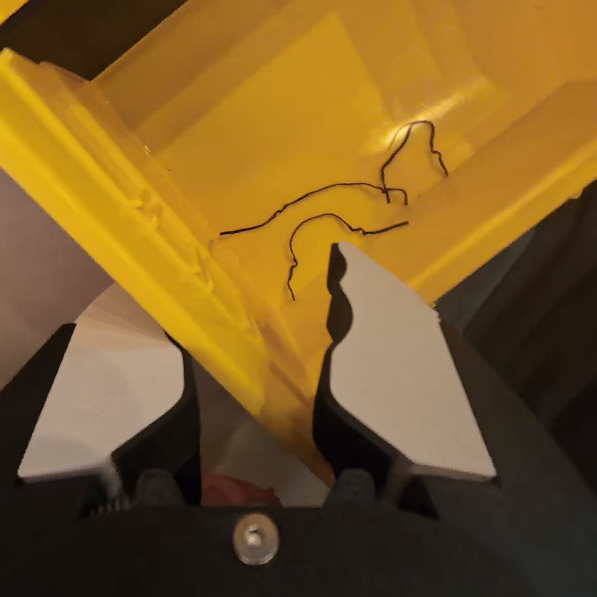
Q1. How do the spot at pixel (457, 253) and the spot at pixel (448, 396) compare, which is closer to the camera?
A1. Between the spot at pixel (457, 253) and the spot at pixel (448, 396), the one that comes first in depth is the spot at pixel (448, 396).

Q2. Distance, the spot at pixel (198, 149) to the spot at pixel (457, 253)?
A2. The real-world distance between the spot at pixel (198, 149) and the spot at pixel (457, 253) is approximately 11.6 cm.

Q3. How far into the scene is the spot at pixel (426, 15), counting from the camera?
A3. The z-distance from the camera to the spot at pixel (426, 15) is 16.6 cm.

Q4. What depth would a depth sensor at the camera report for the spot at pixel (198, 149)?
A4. The spot at pixel (198, 149) has a depth from the camera of 15.7 cm.

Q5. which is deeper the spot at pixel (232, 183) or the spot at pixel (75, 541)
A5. In terms of distance to the camera, between the spot at pixel (232, 183) and the spot at pixel (75, 541) the larger belongs to the spot at pixel (232, 183).

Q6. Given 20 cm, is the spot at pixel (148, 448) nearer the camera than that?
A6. Yes.

